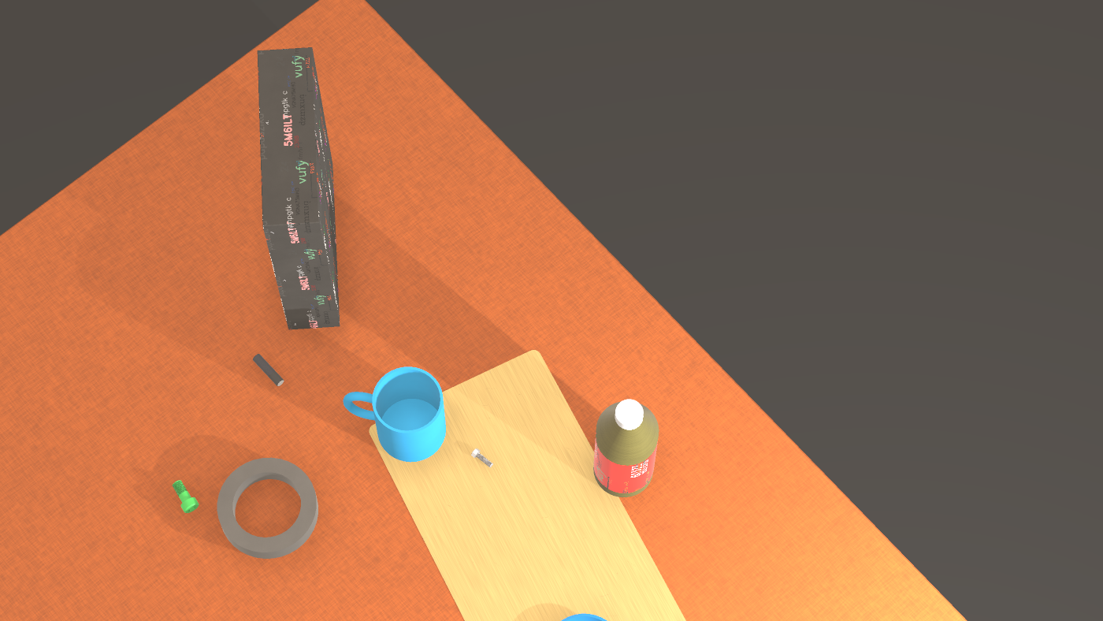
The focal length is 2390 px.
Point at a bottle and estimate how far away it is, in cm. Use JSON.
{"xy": [625, 448], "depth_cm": 255.7}
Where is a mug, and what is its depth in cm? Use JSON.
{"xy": [405, 413], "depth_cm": 271.8}
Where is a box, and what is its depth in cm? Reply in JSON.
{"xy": [298, 187], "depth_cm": 251.3}
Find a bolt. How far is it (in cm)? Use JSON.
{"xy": [185, 497], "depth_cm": 266.6}
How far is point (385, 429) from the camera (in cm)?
262.2
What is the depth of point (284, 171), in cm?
252.1
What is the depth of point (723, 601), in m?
2.640
